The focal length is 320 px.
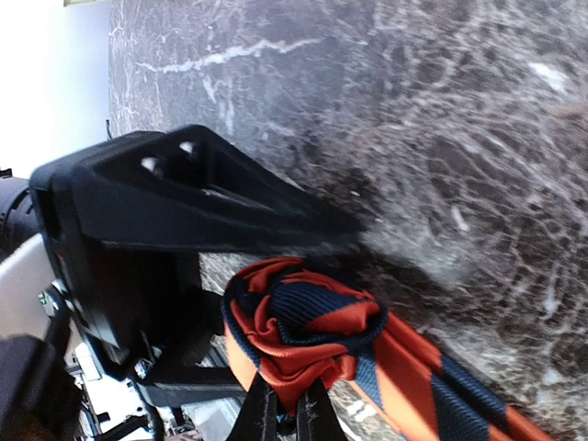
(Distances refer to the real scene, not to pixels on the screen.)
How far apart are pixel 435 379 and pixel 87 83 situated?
2.286ft

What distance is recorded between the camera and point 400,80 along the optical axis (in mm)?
73

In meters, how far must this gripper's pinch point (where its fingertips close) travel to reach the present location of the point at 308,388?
0.018

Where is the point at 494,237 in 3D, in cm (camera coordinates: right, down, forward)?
(4.9, 0.4, 6.3)

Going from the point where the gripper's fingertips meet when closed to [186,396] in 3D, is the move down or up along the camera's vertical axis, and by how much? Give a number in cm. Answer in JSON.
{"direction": "down", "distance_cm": 1.9}

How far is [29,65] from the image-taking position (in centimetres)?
41.0

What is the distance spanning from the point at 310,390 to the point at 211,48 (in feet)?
0.531

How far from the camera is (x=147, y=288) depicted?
0.116m

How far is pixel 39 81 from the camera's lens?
440 millimetres

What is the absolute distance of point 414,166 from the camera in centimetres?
7.7

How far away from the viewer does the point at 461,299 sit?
73 mm

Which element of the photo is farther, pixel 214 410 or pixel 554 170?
pixel 214 410

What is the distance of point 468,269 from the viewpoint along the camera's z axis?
0.231 feet

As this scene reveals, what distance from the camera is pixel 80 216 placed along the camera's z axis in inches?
2.93

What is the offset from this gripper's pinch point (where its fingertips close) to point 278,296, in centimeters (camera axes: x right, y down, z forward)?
(-0.2, -2.8, 0.3)

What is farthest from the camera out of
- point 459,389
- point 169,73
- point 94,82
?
point 94,82

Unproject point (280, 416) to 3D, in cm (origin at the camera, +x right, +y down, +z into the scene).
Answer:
(-0.1, 5.4, 7.6)

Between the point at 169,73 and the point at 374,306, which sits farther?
the point at 169,73

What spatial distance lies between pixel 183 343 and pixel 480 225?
124mm

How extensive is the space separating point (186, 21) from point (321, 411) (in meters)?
0.211

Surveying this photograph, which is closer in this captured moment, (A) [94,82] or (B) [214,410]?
(B) [214,410]

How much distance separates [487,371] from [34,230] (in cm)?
17.3

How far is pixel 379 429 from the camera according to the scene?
110 mm

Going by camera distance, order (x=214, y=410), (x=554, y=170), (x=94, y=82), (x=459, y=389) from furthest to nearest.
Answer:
(x=94, y=82), (x=214, y=410), (x=459, y=389), (x=554, y=170)

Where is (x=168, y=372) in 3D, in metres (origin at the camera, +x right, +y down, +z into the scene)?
(-0.048, 0.062, 0.113)

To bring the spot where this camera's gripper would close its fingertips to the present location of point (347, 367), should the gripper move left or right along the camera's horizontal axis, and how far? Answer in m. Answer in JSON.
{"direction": "right", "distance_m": 0.019}

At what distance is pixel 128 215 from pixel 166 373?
0.075 meters
